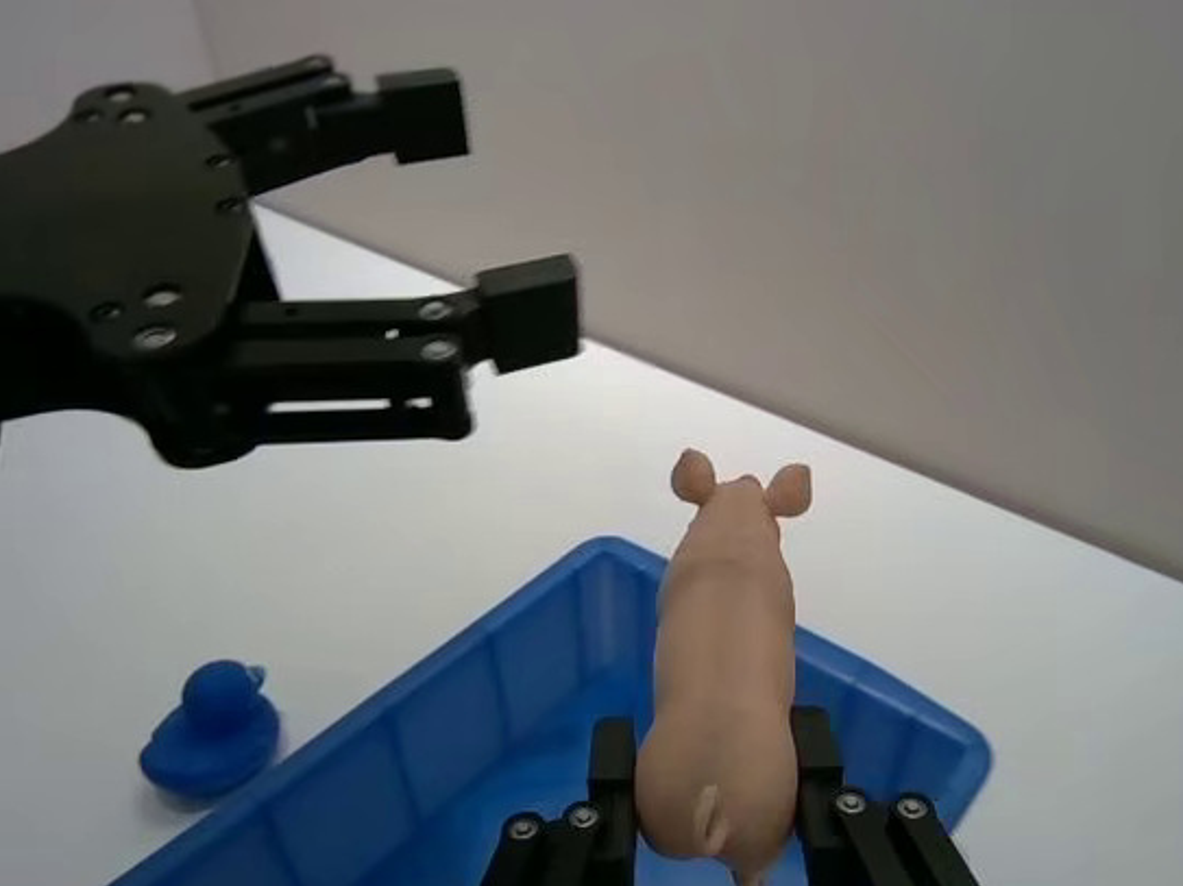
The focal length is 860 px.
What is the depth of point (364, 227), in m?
0.749
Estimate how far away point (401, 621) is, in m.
0.422
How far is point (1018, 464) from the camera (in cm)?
49.4
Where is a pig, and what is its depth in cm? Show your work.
Location: (717, 760)
Edge pixels: (655, 671), (793, 685)
Span in the image = sqrt((793 - 655)^2 + (685 - 671)^2) = 139 px
Actual span ≈ 2.7 cm
Depth = focal length * actual span / span in the image = 860 * 2.7 / 139 = 16.7 cm
